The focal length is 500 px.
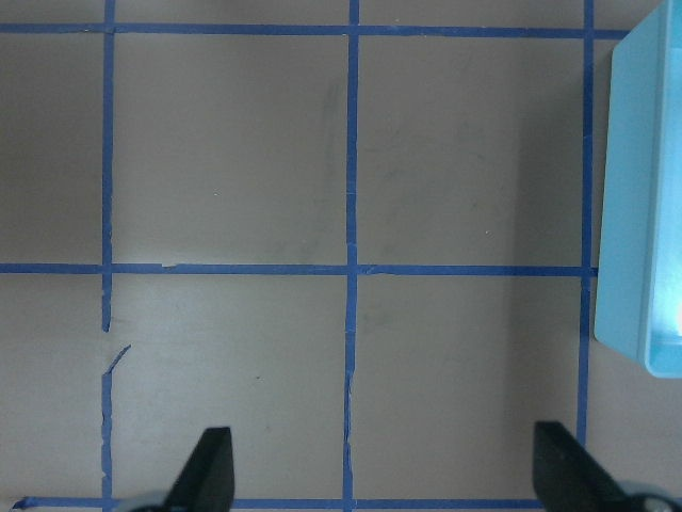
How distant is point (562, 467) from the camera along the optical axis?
0.126m

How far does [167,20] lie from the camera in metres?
0.494

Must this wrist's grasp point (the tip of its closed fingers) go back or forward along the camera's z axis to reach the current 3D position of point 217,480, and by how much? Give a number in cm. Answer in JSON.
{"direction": "back", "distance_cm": 3.1}

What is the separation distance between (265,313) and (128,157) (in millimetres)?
208

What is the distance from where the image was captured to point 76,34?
19.40 inches

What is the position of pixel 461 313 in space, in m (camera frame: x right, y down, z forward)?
(0.121, 0.058, 0.505)

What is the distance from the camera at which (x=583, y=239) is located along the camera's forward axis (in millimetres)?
504

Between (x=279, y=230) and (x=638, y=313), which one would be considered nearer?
(x=638, y=313)

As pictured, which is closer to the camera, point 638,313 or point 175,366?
point 638,313

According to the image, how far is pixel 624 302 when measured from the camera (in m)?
0.451

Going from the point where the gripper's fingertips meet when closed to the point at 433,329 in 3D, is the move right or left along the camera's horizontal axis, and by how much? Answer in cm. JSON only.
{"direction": "right", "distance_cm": 8.0}

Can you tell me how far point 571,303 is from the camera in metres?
0.506

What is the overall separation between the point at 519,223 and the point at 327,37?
268 millimetres

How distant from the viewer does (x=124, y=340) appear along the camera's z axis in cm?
50.3

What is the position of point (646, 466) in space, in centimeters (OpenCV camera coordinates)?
(31.5, 21.9, 51.1)

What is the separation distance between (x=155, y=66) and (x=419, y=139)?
0.274 m

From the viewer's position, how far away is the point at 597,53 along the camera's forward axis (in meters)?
0.499

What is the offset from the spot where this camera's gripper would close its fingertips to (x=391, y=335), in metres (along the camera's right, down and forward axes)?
(0.038, 0.023, 0.345)

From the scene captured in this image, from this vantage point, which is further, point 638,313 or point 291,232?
point 291,232

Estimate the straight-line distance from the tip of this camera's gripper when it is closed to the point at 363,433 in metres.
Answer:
0.369

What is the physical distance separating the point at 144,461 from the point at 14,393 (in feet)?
0.491

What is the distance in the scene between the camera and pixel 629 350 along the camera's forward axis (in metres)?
0.439

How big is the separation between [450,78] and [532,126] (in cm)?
9.6

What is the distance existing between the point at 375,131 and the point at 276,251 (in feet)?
0.513

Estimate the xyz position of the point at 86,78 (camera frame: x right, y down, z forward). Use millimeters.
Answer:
(-257, -178, 494)
